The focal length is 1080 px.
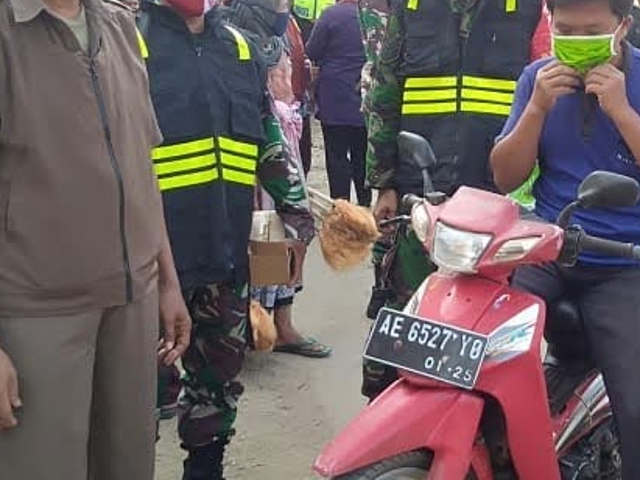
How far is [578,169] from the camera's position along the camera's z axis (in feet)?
9.91

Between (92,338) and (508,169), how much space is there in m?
1.29

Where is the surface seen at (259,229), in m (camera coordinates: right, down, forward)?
(-0.18, -0.03, 3.39)

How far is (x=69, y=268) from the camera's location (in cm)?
228

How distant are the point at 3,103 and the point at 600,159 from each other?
63.2 inches

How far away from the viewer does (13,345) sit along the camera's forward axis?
7.43 feet

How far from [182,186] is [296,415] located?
163 centimetres

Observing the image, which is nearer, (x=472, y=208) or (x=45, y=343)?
(x=45, y=343)

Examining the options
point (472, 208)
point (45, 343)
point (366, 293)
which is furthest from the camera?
point (366, 293)

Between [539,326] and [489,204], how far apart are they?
331 millimetres

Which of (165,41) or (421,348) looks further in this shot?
(165,41)

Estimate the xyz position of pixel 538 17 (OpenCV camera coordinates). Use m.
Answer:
(0.77, -0.79, 3.76)

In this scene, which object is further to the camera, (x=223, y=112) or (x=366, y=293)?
(x=366, y=293)

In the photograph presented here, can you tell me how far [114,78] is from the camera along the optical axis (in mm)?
2364

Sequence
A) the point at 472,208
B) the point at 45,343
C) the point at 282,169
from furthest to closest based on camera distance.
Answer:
the point at 282,169, the point at 472,208, the point at 45,343

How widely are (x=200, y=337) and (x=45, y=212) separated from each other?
1.21m

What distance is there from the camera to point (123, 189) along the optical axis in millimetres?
2351

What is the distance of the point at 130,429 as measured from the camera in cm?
249

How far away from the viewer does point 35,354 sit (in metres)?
2.27

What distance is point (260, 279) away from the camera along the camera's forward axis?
11.2 feet

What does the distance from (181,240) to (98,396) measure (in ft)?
2.62

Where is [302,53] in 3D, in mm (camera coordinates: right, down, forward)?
(-104, -1175, 6857)

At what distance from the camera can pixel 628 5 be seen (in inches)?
112
